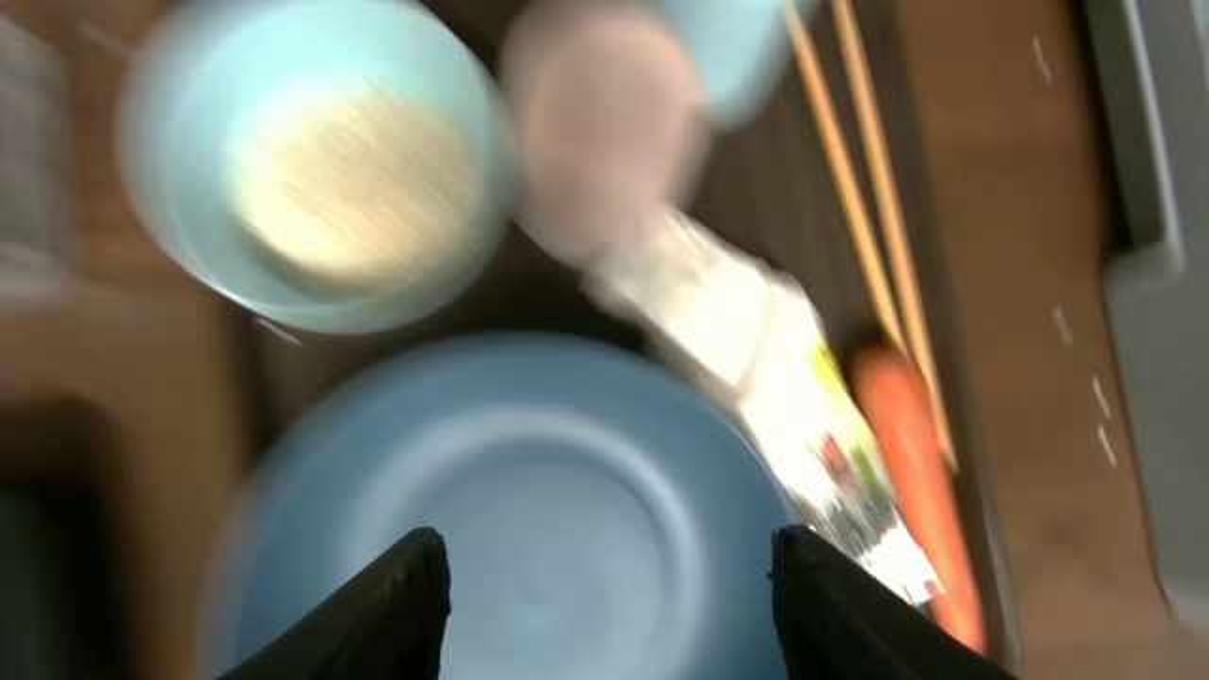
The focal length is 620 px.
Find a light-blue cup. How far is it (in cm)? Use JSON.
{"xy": [237, 50], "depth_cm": 21.9}
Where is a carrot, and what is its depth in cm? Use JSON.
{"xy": [888, 380], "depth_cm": 24.6}
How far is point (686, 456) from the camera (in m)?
0.238
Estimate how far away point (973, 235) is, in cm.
28.3
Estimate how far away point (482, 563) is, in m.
0.249
